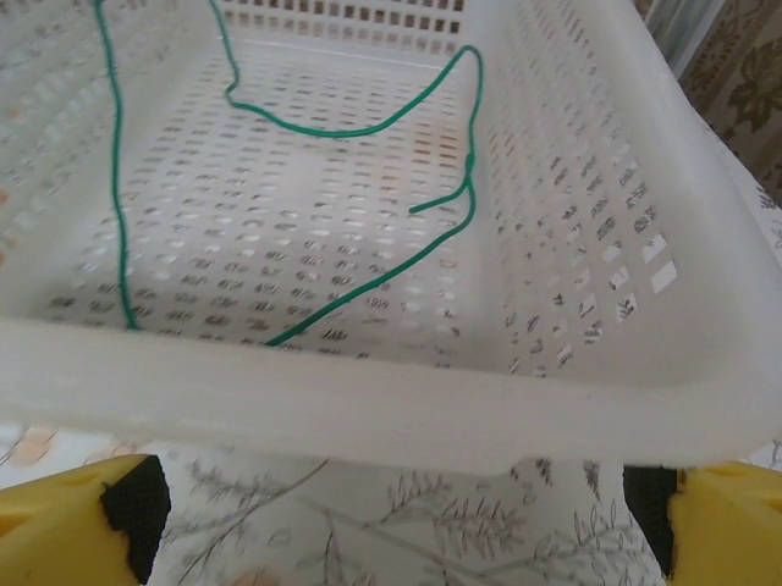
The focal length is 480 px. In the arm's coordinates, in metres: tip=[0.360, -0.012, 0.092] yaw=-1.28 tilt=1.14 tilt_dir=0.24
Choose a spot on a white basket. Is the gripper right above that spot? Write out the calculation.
White basket: pixel (599, 320)
Going straight down, the gripper lands at: (374, 559)
Offset right in the image ≈ 0.059 m
Offset up in the image ≈ 0.048 m
Image right, in the arm's axes = (cos(yaw), sin(yaw)) = (cos(-1.28), sin(-1.28)) = (0.287, -0.958)
Image up, in the arm's axes = (-sin(yaw), cos(yaw)) = (0.958, 0.287)
Move = offset right × image right + offset up × image up = 0.059 × (0.287, -0.958) + 0.048 × (0.958, 0.287) = (0.063, -0.043) m
Target = tip + move = (0.360, -0.012) + (0.063, -0.043) = (0.423, -0.055) m
Distance to move = √(0.063² + (-0.043)²) = 0.076 m
Lined up (within 0.02 m)? 0.076 ≥ 0.02, so no
